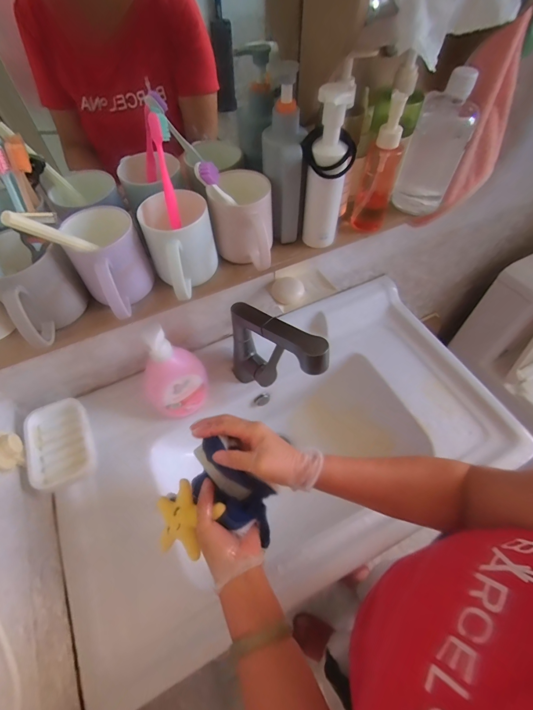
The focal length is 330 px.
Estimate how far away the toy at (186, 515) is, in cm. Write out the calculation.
Edge pixels: (191, 488), (160, 546)
Physical size ≈ 8.4 cm
Size in pixels = √((191 − 160)² + (546 − 488)²) = 66 px
Depth = focal length × physical size ÷ size in pixels = 330 × 8.4 ÷ 66 = 42.0 cm
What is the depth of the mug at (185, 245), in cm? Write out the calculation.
Edge pixels: (154, 194), (189, 300)
Physical size ≈ 13.4 cm
Size in pixels = √((189 − 154)² + (300 − 194)²) = 112 px
Depth = focal length × physical size ÷ size in pixels = 330 × 13.4 ÷ 112 = 39.5 cm
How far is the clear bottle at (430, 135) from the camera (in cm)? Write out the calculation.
Edge pixels: (467, 66), (411, 215)
Physical size ≈ 22.2 cm
Size in pixels = √((467 − 411)² + (215 − 66)²) = 159 px
Depth = focal length × physical size ÷ size in pixels = 330 × 22.2 ÷ 159 = 46.1 cm
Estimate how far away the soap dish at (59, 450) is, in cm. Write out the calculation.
Edge pixels: (53, 402), (53, 491)
Physical size ≈ 14.2 cm
Size in pixels = 491 − 402 = 89 px
Depth = focal length × physical size ÷ size in pixels = 330 × 14.2 ÷ 89 = 52.7 cm
